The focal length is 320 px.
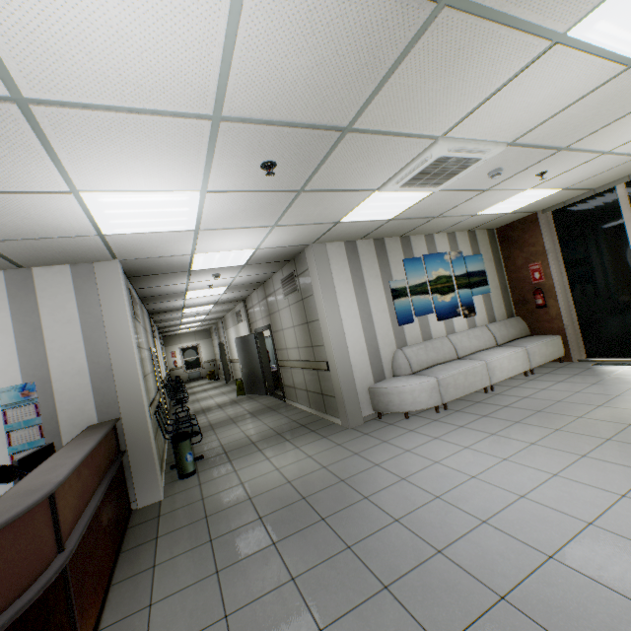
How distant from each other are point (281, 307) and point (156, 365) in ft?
12.4

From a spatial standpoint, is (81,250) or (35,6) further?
(81,250)

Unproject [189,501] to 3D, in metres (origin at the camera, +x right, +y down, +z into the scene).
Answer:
(-1.59, 2.35, 4.00)

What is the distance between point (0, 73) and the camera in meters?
1.49

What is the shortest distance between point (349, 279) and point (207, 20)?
15.1 feet

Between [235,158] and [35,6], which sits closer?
[35,6]

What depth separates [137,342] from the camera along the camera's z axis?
503 cm

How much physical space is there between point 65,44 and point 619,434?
5.50 metres

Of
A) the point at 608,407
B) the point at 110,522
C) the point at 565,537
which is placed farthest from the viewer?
the point at 608,407

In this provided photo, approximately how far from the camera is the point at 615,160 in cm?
453

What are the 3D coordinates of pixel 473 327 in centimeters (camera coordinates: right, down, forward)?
(351, 27, 701)

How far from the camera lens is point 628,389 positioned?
181 inches

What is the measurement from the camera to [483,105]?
8.34 ft

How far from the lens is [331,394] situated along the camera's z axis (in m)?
5.94

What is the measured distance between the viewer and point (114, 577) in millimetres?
2834

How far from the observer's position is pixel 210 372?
19047 mm

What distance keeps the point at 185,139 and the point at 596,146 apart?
475 cm

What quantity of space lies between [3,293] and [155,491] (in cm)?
312

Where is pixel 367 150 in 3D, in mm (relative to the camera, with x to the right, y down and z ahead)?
(467, -1490, 2846)

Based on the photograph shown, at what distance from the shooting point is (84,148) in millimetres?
2080

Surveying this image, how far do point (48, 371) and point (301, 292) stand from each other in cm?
409

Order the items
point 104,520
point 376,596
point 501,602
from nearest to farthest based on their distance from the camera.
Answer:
point 501,602 < point 376,596 < point 104,520

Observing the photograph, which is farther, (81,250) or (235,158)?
(81,250)
